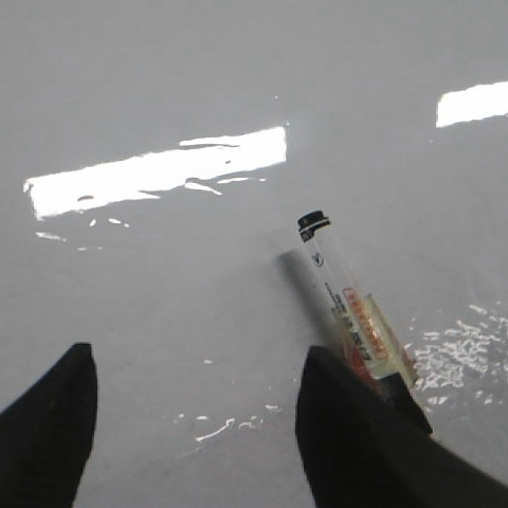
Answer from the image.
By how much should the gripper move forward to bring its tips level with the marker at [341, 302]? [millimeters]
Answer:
112mm
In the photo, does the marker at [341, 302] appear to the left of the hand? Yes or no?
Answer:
No
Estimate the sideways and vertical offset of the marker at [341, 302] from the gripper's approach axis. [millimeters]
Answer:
Right: 67mm, then down: 41mm
